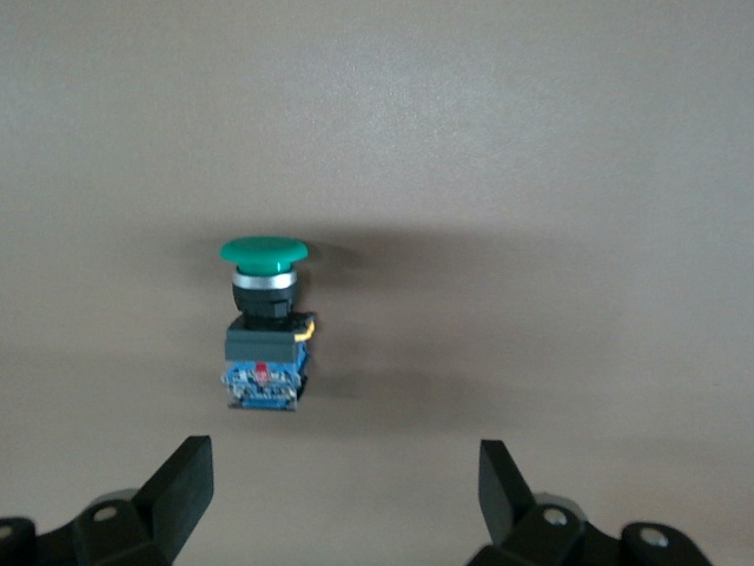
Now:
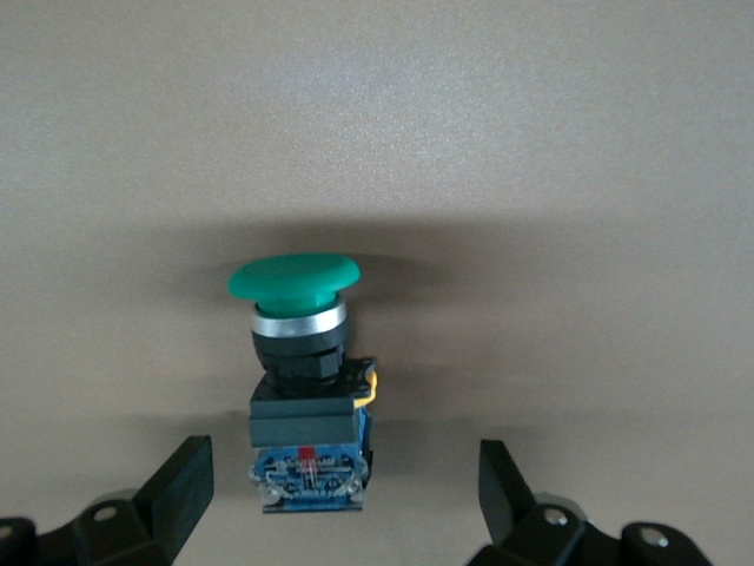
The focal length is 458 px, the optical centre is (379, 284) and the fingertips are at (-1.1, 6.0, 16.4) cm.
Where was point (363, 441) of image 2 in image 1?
[300, 367]
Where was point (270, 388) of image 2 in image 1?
[241, 323]
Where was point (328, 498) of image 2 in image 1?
[272, 400]
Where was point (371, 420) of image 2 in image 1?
[309, 356]
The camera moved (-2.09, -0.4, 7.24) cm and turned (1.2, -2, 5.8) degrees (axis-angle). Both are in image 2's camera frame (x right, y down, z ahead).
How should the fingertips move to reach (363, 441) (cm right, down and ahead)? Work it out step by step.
In image 1: (300, 367)
Lens distortion: small
Without the rotation = (300, 367) rotated by (-1.2, 2, -5.8) degrees = (325, 383)
Disparity in y = 383 - 441 = -58 px
Pixels from centre = 383 - 284 = 99 px
Depth = (focal length * move down - pixels from centre * move ahead) / disparity = (458 * (-0.4) - 99 * 7.24) / (-58) = (-183.2 - 716.76) / (-58) = -899.96 / (-58) = 15.5 cm
Right of the camera = (x - centre x) * depth / focal length = (363 - 379) * 15.5 / 458 = -0.5 cm
Down from the camera = (y - centre y) * depth / focal length = (441 - 284) * 15.5 / 458 = 5.3 cm
Offset = (right, down, depth) - fingertips = (-0.5, 5.3, 15.5) - (-1.1, 6.0, 16.4) = (0.6, -0.7, -0.9) cm
Is that point where the fingertips would close? yes
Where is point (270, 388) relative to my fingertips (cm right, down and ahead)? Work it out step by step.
In image 1: (241, 323)
Lens distortion: small
Without the rotation = (241, 323) rotated by (-1.2, 2, -5.8) degrees = (263, 345)
Disparity in y = 345 - 388 = -43 px
Pixels from centre = 345 - 284 = 61 px
Depth = (focal length * move down - pixels from centre * move ahead) / disparity = (458 * (-0.4) - 61 * 7.24) / (-43) = (-183.2 - 441.64) / (-43) = -624.84 / (-43) = 14.5 cm
Right of the camera = (x - centre x) * depth / focal length = (270 - 379) * 14.5 / 458 = -3.5 cm
Down from the camera = (y - centre y) * depth / focal length = (388 - 284) * 14.5 / 458 = 3.3 cm
Offset = (right, down, depth) - fingertips = (-3.5, 3.3, 14.5) - (-1.1, 6.0, 16.4) = (-2.4, -2.7, -1.9) cm
Is that point where the fingertips would close? no
